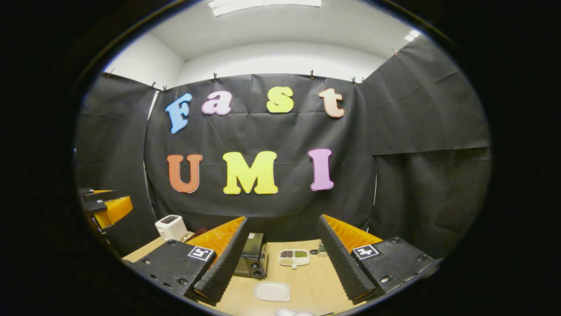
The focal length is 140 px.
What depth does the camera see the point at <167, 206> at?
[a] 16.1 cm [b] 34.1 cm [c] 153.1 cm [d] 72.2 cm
d
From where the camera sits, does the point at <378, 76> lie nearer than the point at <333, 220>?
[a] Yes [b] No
b
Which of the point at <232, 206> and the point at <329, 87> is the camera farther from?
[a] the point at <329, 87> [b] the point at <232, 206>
a
